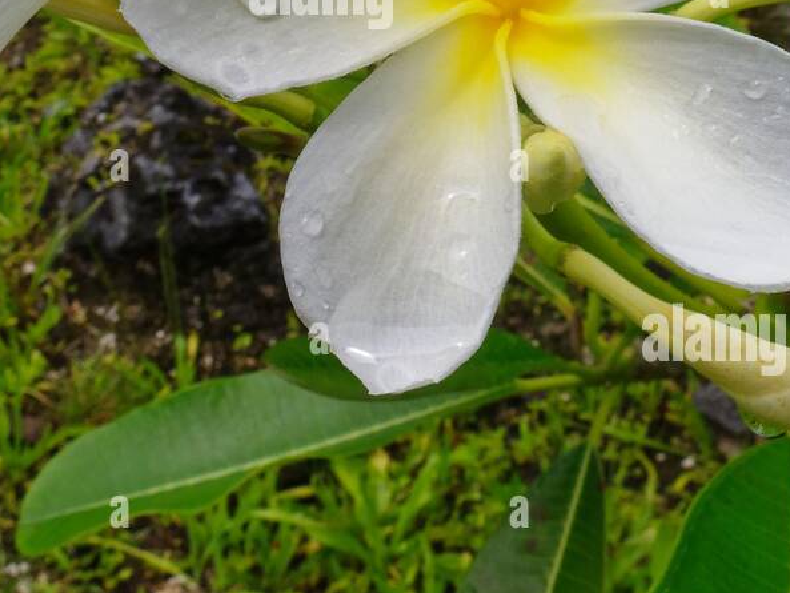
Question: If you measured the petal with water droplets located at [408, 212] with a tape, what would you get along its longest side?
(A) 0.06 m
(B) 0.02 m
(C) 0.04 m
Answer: (C)

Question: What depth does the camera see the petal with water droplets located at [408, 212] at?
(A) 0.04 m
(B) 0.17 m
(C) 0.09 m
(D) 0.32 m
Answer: (B)

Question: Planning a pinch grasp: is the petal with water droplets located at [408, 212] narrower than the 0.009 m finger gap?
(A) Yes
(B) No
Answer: (B)

